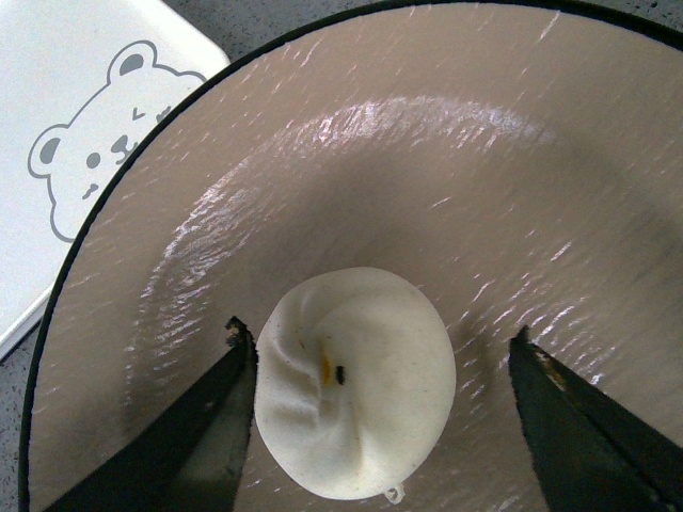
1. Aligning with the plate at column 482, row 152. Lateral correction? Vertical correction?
right by 34 millimetres and up by 34 millimetres
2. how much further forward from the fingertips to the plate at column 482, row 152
49 millimetres
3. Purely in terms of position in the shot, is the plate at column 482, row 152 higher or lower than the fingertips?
higher
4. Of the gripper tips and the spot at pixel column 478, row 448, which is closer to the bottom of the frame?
the spot at pixel column 478, row 448
